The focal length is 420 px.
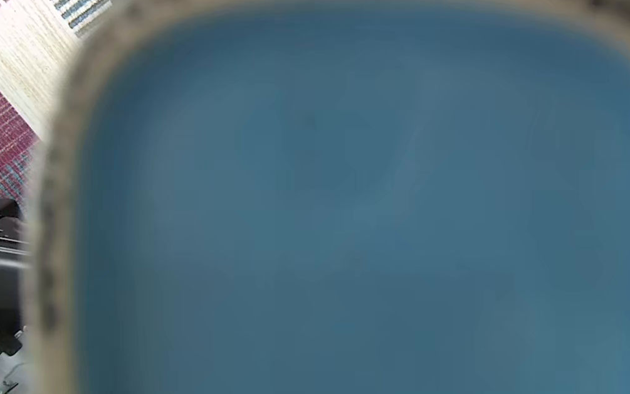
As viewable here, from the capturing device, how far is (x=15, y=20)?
0.612m

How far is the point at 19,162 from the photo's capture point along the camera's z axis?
675 millimetres

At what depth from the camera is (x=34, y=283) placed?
50 mm

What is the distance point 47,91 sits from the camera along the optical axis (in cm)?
64.5

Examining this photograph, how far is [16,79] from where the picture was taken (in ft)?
2.088
